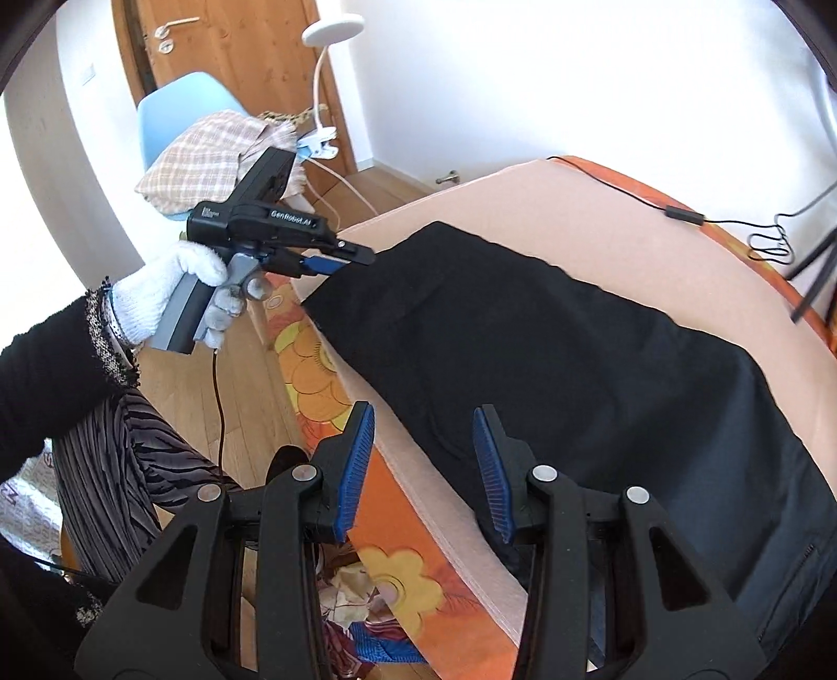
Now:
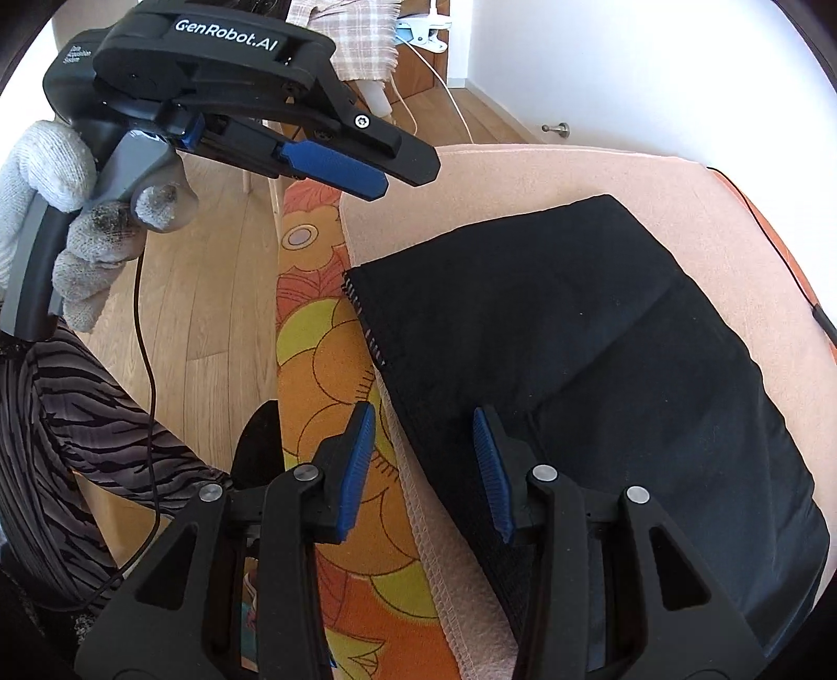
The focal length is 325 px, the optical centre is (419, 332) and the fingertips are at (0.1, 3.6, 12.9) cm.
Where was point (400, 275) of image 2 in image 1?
[325, 300]
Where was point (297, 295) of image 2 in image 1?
[280, 326]
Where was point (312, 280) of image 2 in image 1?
[285, 317]
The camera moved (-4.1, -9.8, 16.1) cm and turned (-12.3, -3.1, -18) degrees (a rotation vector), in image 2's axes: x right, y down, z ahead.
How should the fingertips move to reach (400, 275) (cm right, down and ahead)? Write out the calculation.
Same point in image 1: (325, 300)
Lens distortion: too large to triangulate
Estimated depth ~ 14.7 cm
Right of the camera = (x - centre x) * depth / focal length = (400 - 419) * 14.7 / 325 = -0.9 cm
Down from the camera = (y - centre y) * depth / focal length = (275 - 332) * 14.7 / 325 = -2.6 cm
Offset = (right, down, depth) - fingertips = (-0.9, -2.6, 14.7) - (0.1, 3.6, 12.9) = (-1.0, -6.2, 1.8) cm
Between the fingers? no
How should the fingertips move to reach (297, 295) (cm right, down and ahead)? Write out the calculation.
Same point in image 1: (280, 326)
Lens distortion: small
With the camera's turn undone = (280, 326) rotated by (12.3, 3.1, 18) degrees = (315, 215)
Parallax in y = 215 - 295 = -80 px
Pixels from centre = 215 - 332 = -117 px
Depth = (focal length * move down - pixels from centre * move ahead) / parallax = (325 * (-9.8) - (-117) * 16.1) / (-80) = (-3185 - (-1883.7)) / (-80) = -1301.3 / (-80) = 16.3 cm
Right of the camera ~ -6.5 cm
Down from the camera ~ -2.0 cm
Offset = (right, down, depth) - fingertips = (-6.5, -2.0, 16.3) - (0.1, 3.6, 12.9) = (-6.6, -5.6, 3.4) cm
Between the fingers? no
